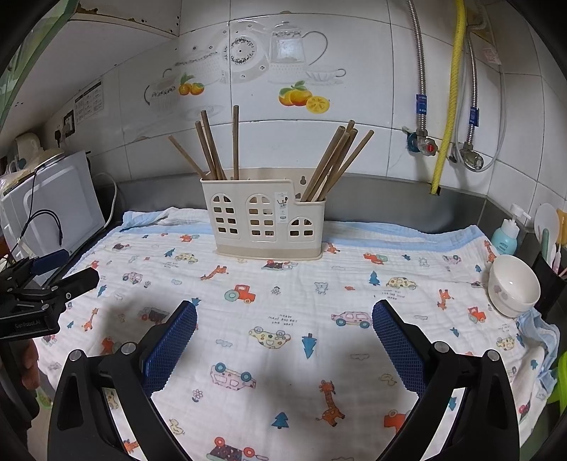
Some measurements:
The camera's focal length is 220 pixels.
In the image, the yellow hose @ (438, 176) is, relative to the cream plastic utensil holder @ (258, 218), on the right.
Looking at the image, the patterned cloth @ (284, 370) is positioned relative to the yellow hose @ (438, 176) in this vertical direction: down.
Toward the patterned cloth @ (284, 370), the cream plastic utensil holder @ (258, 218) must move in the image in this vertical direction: down.
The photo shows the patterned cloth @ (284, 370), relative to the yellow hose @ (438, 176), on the left.
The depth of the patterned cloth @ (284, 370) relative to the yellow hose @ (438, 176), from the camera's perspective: closer.
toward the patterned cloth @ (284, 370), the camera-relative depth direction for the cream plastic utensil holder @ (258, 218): closer
